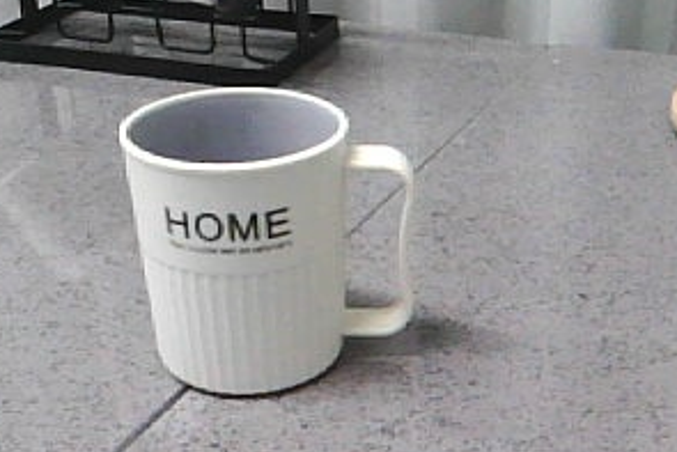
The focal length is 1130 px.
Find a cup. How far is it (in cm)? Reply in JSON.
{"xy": [239, 170], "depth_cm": 38.3}
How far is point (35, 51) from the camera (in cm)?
78.6
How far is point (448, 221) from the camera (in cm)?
56.9
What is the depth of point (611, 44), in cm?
80.3
